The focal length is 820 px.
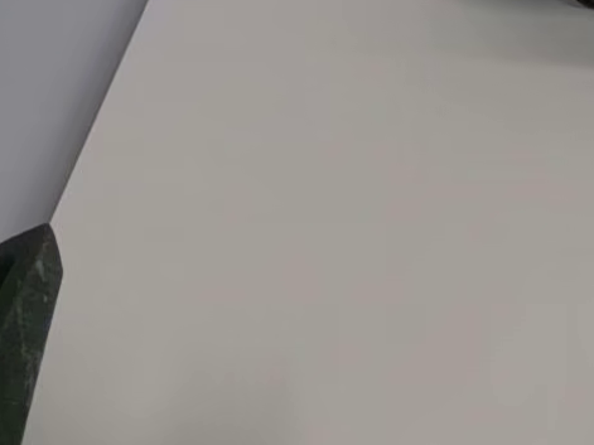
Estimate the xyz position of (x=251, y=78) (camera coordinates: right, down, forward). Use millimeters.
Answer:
(-26, -81, 473)

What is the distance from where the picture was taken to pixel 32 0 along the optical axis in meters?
0.410

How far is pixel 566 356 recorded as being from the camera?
0.349m

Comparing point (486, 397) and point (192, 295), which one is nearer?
point (486, 397)

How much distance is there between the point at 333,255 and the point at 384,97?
0.351 ft

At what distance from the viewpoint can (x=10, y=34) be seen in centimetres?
39.4

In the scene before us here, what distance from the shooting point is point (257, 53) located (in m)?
0.485

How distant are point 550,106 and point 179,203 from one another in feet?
0.664

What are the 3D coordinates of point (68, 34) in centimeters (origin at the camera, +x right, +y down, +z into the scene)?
(-12.4, -10.2, 45.1)

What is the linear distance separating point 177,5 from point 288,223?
7.43 inches

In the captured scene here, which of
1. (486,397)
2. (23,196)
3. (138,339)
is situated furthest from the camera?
(23,196)

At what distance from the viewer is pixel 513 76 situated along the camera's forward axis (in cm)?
45.1

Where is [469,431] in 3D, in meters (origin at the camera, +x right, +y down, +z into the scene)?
(0.072, 0.087, 0.334)

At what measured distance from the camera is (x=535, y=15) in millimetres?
478

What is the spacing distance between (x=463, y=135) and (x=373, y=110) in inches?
2.00

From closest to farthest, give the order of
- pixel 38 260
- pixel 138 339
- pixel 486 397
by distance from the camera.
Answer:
pixel 38 260 → pixel 486 397 → pixel 138 339

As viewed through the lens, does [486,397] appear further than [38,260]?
Yes

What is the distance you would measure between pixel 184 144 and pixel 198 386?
14.7 cm

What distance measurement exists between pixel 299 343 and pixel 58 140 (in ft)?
0.609

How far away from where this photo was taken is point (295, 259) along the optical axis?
1.296 ft

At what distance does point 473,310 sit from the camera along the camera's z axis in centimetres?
36.8

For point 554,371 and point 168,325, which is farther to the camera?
point 168,325

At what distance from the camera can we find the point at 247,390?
1.169ft
